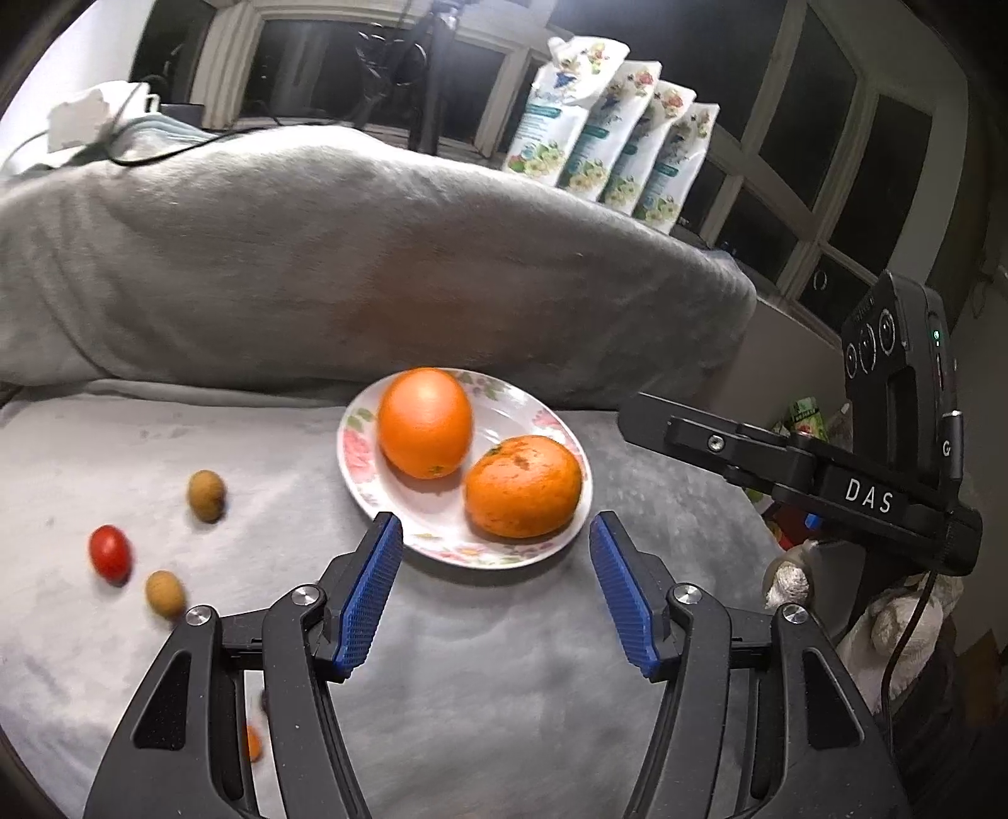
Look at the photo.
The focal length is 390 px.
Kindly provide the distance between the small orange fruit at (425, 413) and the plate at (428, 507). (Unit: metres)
0.064 m
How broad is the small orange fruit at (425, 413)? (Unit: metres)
0.062 m
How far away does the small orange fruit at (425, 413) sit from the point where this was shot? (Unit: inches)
9.3 in
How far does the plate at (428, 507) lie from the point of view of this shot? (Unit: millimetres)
252 mm
